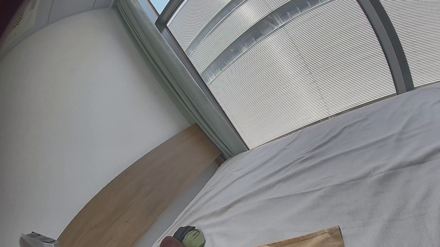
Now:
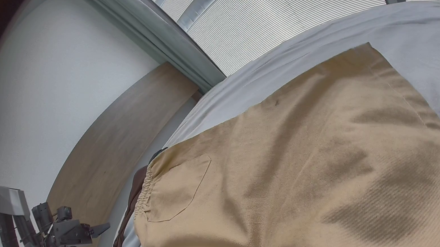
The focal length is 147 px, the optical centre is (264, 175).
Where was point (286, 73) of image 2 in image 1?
[302, 210]
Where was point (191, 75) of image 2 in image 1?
[216, 141]
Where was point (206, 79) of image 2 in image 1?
[229, 147]
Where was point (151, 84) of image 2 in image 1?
[180, 144]
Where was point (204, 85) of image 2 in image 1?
[226, 152]
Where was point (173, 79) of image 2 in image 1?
[199, 142]
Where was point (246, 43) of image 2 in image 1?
[268, 122]
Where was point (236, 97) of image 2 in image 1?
[261, 209]
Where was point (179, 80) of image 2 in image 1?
[205, 144]
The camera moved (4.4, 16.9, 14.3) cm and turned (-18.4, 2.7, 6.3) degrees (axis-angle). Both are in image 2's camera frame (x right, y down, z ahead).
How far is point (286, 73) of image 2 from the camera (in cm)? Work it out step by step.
Match in image 1: (302, 210)
Lens distortion: too large to triangulate
Depth by eye ≈ 26.7 cm
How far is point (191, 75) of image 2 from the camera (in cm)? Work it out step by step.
Match in image 1: (216, 141)
Lens distortion: too large to triangulate
Depth by eye ≈ 100.0 cm
